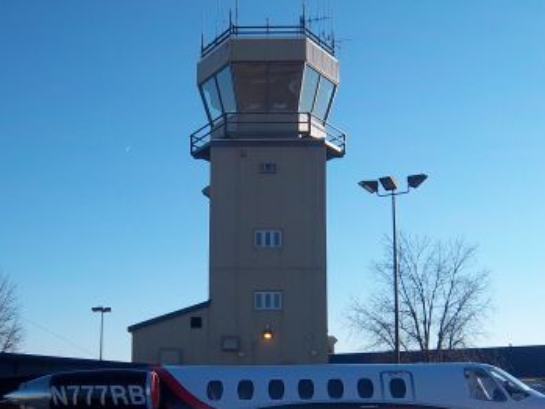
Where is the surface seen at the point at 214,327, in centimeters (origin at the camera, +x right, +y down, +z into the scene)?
(-274, 581, 3698)

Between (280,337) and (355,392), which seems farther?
(280,337)

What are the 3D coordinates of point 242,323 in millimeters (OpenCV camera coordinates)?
(-1403, 5639, 36865)

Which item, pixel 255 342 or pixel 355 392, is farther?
pixel 255 342

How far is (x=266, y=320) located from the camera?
36891mm

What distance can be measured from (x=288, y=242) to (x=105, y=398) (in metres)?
23.6

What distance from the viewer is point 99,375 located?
14.6 m

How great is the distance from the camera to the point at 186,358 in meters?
36.9

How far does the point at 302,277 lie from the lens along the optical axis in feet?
122

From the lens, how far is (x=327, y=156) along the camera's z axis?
40883 mm

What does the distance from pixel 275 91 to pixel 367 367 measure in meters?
26.6

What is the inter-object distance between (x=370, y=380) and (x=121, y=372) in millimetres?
4782

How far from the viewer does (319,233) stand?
3784 cm

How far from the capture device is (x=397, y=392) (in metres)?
14.9

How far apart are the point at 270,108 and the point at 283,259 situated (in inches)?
323

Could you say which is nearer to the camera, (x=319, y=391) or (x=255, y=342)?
(x=319, y=391)

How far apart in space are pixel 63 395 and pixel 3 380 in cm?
161

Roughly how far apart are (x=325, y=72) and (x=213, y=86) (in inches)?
229

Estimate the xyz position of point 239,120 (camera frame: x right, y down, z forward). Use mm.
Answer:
(-1661, -4168, 39807)

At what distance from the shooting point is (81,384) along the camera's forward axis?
14.4m

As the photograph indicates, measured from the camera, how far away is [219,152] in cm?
3890
